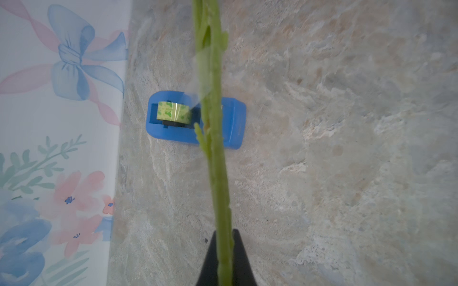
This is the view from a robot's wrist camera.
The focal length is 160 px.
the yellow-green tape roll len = 1.4 in.
